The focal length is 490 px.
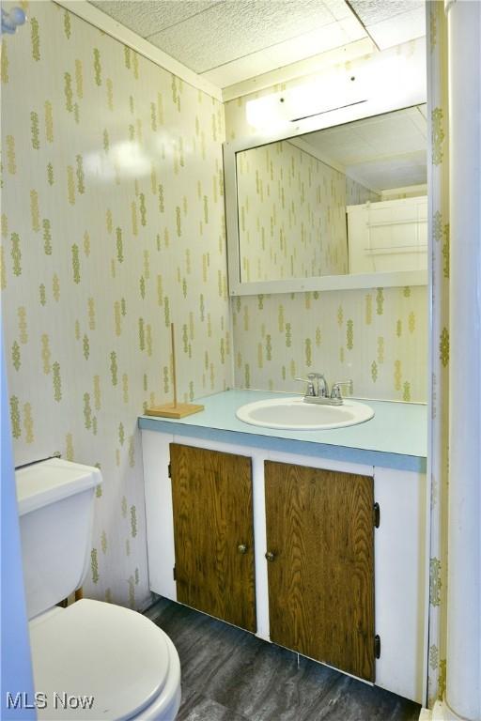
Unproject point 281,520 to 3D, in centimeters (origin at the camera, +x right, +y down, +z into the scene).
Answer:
(13, 52, 159)

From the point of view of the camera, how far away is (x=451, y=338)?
1.17 metres

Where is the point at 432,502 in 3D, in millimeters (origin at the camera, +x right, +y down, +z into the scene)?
(503, 373, 1275)

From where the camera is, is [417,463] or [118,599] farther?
[118,599]

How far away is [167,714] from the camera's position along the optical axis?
3.46ft

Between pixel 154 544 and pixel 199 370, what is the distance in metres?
0.76

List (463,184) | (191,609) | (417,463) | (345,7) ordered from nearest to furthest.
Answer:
(463,184)
(417,463)
(345,7)
(191,609)

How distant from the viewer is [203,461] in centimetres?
176

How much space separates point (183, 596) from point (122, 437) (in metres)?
0.66

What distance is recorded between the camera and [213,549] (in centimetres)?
178

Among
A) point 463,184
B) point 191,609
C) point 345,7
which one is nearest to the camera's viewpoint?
point 463,184

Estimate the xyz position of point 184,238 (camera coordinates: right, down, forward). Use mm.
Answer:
(-243, -530, 2121)

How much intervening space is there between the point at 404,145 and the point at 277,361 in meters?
1.04

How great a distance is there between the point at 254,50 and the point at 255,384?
4.69 feet

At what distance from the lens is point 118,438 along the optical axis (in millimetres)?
1853

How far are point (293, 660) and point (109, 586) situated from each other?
71 cm

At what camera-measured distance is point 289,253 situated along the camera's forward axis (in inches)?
85.2

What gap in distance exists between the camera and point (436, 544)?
50.4 inches

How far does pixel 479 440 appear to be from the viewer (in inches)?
44.4

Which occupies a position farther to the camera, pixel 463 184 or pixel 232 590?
pixel 232 590

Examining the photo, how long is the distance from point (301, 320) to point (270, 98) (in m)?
0.97

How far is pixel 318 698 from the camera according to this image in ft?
5.02

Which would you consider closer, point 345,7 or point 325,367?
point 345,7
